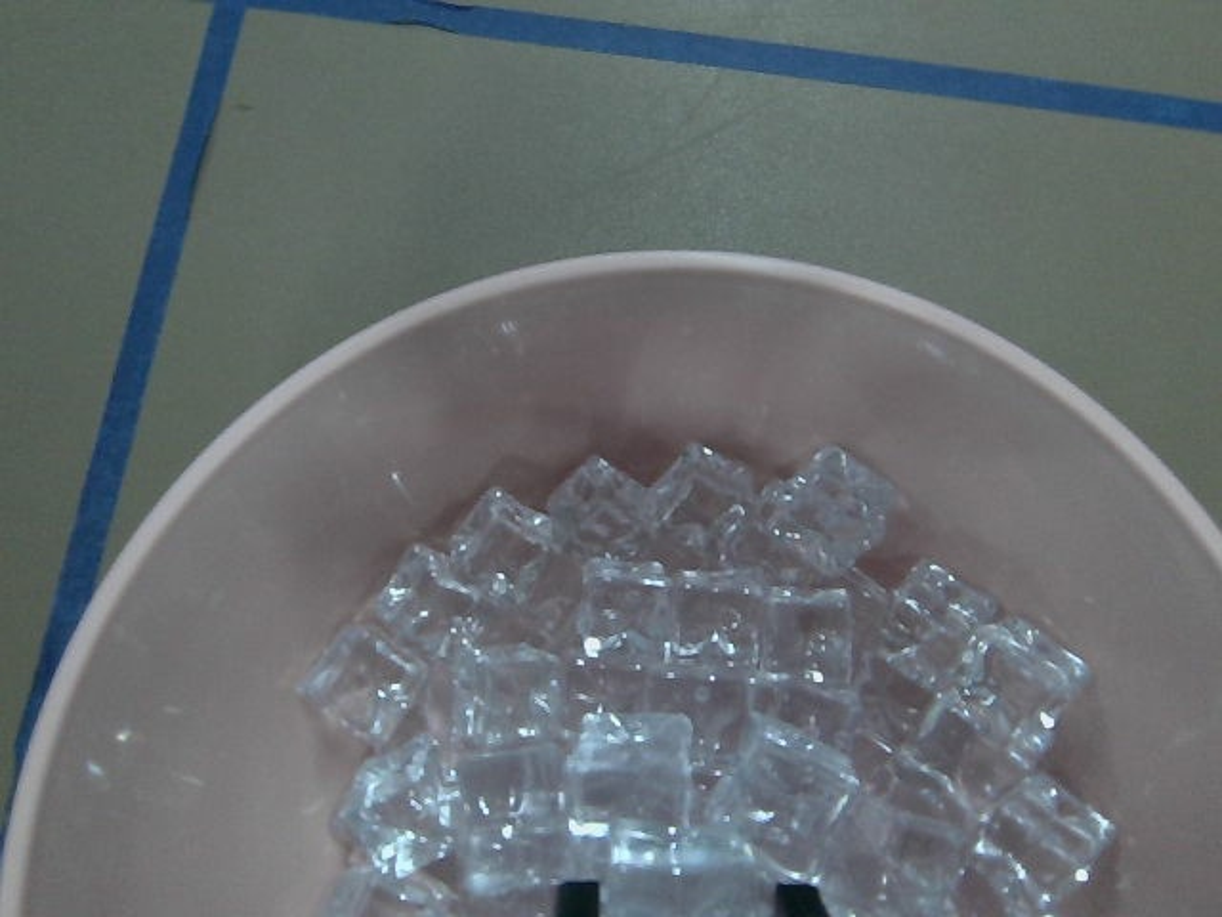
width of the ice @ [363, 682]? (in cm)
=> roughly 2.2 cm
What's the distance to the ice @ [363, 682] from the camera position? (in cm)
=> I'd estimate 19.3 cm.
